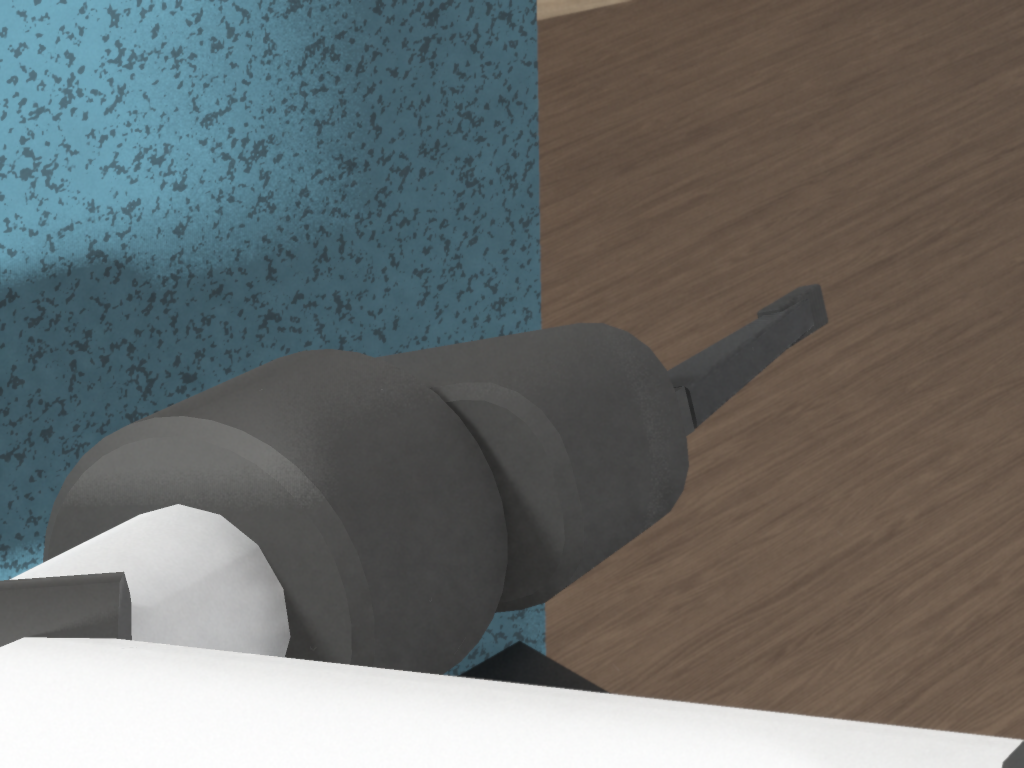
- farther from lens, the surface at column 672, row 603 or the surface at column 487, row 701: the surface at column 672, row 603
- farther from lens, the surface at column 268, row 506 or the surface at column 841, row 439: the surface at column 841, row 439
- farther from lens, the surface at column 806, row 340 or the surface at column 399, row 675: the surface at column 806, row 340
